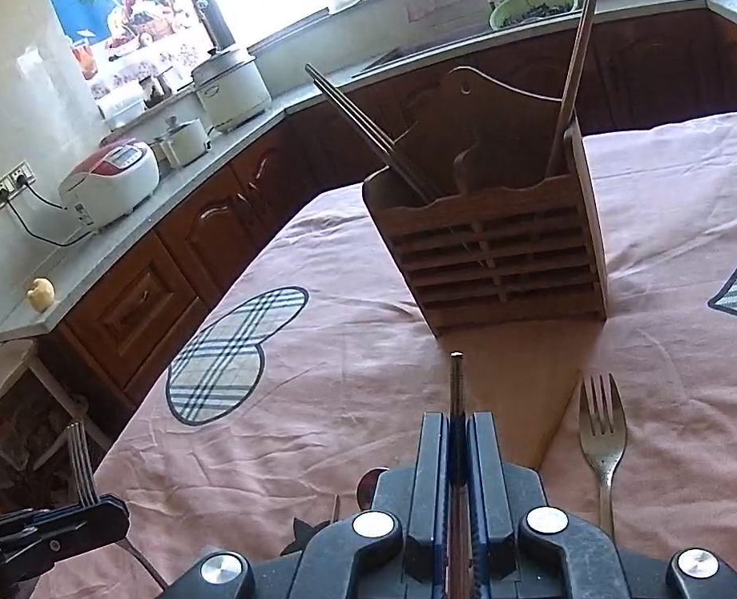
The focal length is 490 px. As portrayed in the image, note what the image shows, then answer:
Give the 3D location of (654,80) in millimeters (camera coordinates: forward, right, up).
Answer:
(1113, 776, 625)

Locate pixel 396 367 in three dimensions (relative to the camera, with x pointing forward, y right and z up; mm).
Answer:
(383, 21, -53)

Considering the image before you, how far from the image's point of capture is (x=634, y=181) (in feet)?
1.404

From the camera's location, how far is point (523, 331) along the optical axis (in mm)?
347

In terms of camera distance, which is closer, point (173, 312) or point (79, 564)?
point (79, 564)

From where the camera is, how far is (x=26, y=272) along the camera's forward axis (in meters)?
1.243

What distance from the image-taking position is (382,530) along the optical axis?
77mm

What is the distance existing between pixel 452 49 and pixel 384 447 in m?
1.280

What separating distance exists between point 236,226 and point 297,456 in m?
1.165

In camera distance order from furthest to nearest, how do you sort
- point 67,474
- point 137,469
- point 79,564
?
point 67,474 > point 137,469 > point 79,564

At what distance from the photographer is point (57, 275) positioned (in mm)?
1155

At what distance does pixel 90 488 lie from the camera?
200mm

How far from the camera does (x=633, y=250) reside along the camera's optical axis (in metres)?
0.354

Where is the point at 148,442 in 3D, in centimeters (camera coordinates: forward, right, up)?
(45.3, -22.8, -14.2)

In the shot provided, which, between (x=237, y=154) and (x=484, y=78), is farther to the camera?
(x=237, y=154)

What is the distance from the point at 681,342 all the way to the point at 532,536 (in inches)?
10.42

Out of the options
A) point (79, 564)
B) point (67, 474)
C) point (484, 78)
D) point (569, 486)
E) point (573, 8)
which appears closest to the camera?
point (569, 486)

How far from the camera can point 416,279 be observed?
1.170ft

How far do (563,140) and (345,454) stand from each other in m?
0.258

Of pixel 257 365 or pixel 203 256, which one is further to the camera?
pixel 203 256

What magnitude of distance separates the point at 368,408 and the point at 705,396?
0.235m

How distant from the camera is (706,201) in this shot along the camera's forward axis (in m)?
0.349

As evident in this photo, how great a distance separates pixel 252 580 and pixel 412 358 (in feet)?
1.045
